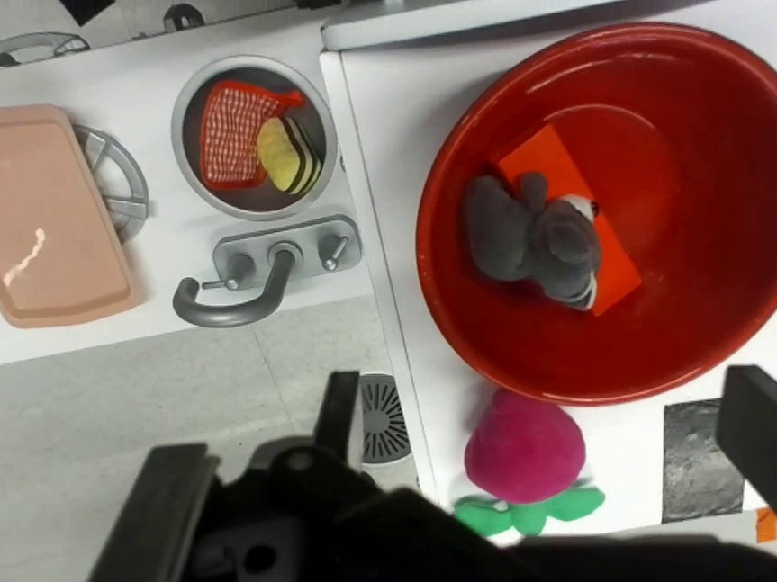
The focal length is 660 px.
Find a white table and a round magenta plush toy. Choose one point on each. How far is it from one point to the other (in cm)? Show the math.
White table: at (129, 91), depth ≈ 63.6 cm
Round magenta plush toy: at (525, 449), depth ≈ 32.5 cm
Difference in the image plane ≈ 44.0 cm
Depth difference = 63.6 − 32.5 = 31.1 cm
Distance = √(difference in the image plane² + depth difference²) = √(44.0² + 31.1²) = 53.9 cm
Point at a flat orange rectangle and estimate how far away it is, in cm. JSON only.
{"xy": [616, 281], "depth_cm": 31.0}
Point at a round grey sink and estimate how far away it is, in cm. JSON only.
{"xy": [254, 214], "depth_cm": 68.9}
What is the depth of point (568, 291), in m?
0.271
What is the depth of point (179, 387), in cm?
131.2
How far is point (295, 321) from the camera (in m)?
1.232
